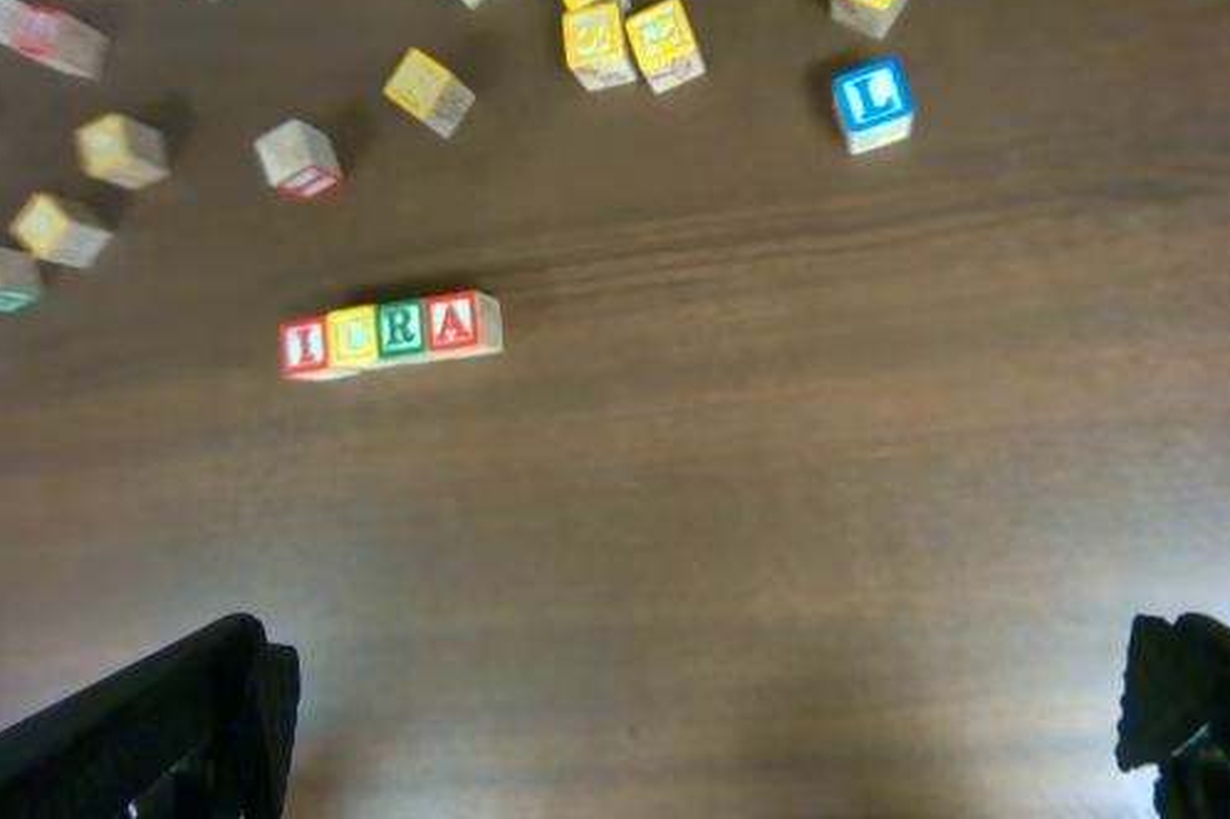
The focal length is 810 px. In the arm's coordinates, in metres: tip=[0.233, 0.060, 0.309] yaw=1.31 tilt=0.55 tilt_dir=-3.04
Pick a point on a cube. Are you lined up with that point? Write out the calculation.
Cube: pixel (874, 102)
Going straight down, the gripper lands at: (806, 492)
Error right in the image ≈ 0.036 m
Error up in the image ≈ 0.189 m
Image right, in the arm's axes = (cos(yaw), sin(yaw)) = (cos(1.31), sin(1.31)) = (0.258, 0.966)
Image up, in the arm's axes = (-sin(yaw), cos(yaw)) = (-0.966, 0.258)
Move = error right × image right + error up × image up = 0.036 × (0.258, 0.966) + 0.189 × (-0.966, 0.258) = (-0.173, 0.084) m
Goal = tip + move = (0.233, 0.060) + (-0.173, 0.084) = (0.060, 0.144) m
Distance to move = √((-0.173)² + 0.084²) = 0.192 m
Lined up (within 0.02 m)? 0.192 ≥ 0.02, so no
